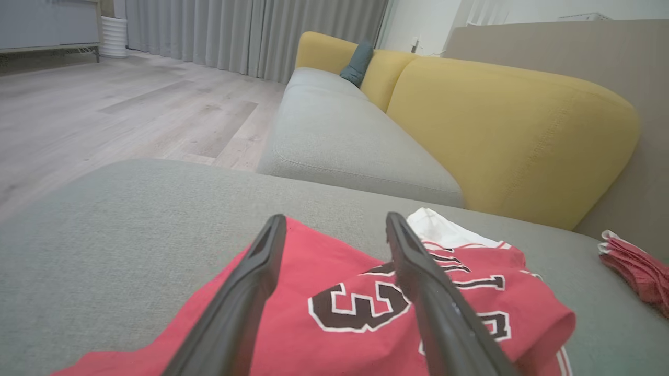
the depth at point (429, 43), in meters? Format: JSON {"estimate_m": 1.862}
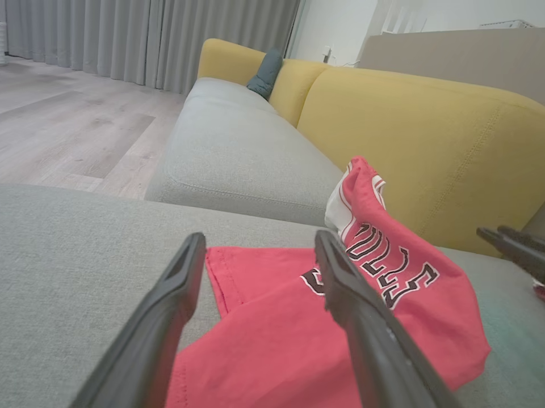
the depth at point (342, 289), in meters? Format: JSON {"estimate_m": 0.079}
